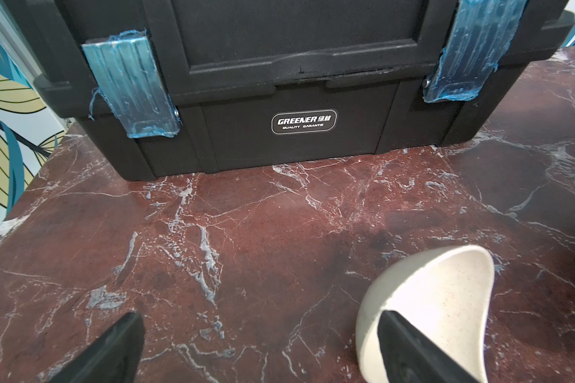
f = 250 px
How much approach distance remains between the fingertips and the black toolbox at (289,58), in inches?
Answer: 5.4 in.
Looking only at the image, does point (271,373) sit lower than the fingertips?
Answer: Yes.
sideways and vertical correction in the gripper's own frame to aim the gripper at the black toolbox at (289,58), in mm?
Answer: The alignment correction needed for the black toolbox at (289,58) in the end effector's frame is 22 mm right and 83 mm up.
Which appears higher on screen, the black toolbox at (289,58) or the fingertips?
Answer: The black toolbox at (289,58) is higher in the photo.
